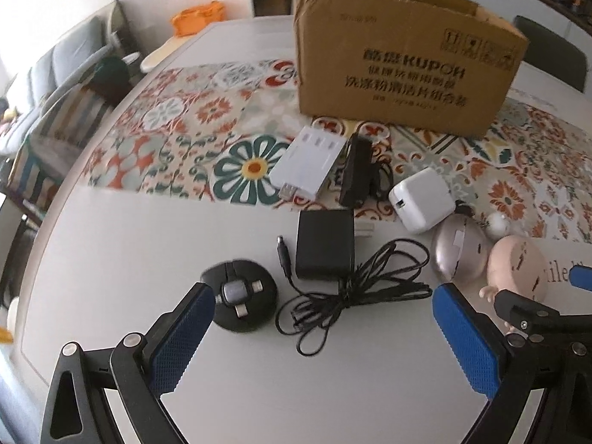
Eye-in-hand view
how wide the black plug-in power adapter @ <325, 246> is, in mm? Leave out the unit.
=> 40
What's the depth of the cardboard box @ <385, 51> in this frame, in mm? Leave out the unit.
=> 209
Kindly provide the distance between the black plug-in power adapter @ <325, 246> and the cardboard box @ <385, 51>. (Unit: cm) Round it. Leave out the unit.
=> 18
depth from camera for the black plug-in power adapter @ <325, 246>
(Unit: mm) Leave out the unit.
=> 182
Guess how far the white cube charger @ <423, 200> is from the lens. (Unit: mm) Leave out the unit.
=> 196
